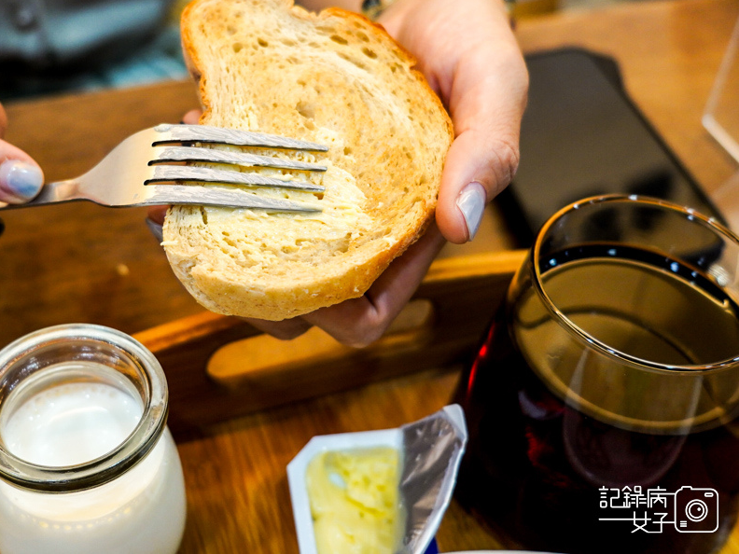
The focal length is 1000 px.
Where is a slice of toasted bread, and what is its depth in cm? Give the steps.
Position in the image: (314, 106)
Endpoints: (300, 313), (312, 14)
Size in pixels = sqrt((312 - 300)^2 + (313 - 14)^2) = 299 px
True size ≈ 10.1 cm
Distance = focal length * true size / size in pixels = 1000 * 10.1 / 299 = 33.8 cm
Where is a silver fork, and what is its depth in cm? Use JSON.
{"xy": [149, 172], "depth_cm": 30.3}
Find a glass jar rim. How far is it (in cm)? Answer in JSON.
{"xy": [89, 468], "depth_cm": 25.6}
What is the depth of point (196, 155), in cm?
30.5
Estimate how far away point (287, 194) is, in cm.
31.9
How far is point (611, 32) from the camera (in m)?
0.50
